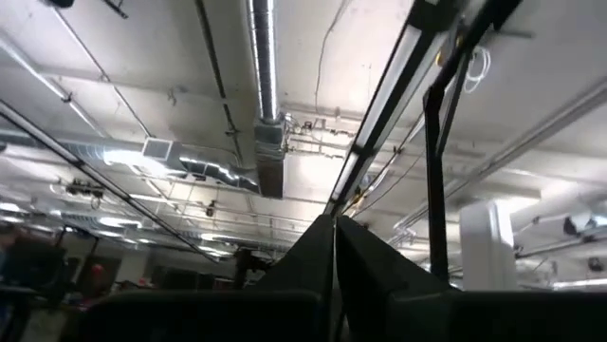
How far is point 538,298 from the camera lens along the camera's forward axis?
3.5 cm

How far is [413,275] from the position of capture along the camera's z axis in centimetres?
6.3

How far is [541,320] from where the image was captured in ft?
0.12

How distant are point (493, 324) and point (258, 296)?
0.03 meters

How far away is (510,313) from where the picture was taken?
3.5 centimetres

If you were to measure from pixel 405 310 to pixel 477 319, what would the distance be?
0.01 meters

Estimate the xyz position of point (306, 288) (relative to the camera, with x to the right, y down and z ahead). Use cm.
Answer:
(0.0, 2.1, 5.7)

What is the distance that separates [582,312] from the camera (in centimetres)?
3.5

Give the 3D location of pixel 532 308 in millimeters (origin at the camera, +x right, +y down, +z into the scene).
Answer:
(26, 16, 35)

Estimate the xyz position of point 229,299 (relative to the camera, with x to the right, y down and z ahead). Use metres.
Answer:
(-0.009, 0.014, 0.035)

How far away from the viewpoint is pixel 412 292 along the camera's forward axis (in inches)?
2.19

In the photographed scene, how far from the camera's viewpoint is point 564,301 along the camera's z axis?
3.5cm

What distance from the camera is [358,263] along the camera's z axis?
0.07 m

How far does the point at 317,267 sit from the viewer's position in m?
0.07
